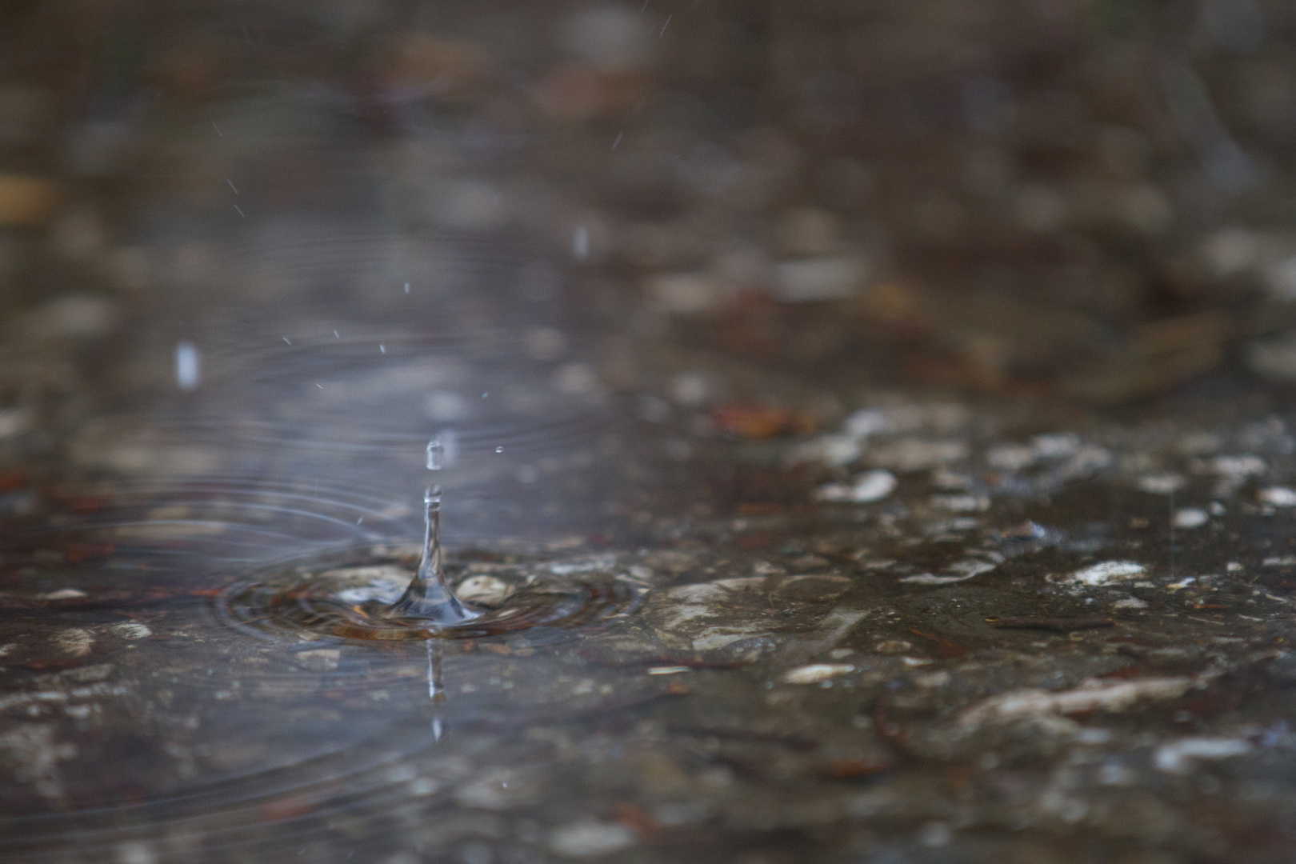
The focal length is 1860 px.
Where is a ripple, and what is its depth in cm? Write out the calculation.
Location: (380, 586)
Opposite edges: (217, 602), (637, 605)
Size in the image = √((637 − 217)² + (605 − 602)²) = 420 px
True size ≈ 6.6 cm
Distance from the camera = focal length × true size ÷ size in the image = 1860 × 6.6 ÷ 420 = 29.2 cm
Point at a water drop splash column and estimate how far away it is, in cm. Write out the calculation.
Location: (430, 570)
Opposite edges: (430, 623), (434, 439)
Size in the image = √((434 − 430)² + (623 − 439)²) = 184 px
True size ≈ 2.8 cm
Distance from the camera = focal length × true size ÷ size in the image = 1860 × 2.8 ÷ 184 = 28.3 cm
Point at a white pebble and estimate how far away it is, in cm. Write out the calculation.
Location: (1197, 750)
Opposite edges: (1152, 759), (1250, 744)
Size in the image = √((1250 − 1152)² + (759 − 744)²) = 99 px
True size ≈ 1.3 cm
Distance from the camera = focal length × true size ÷ size in the image = 1860 × 1.3 ÷ 99 = 24.4 cm
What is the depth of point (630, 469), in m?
0.358
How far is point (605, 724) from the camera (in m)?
0.253
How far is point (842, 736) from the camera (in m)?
0.248
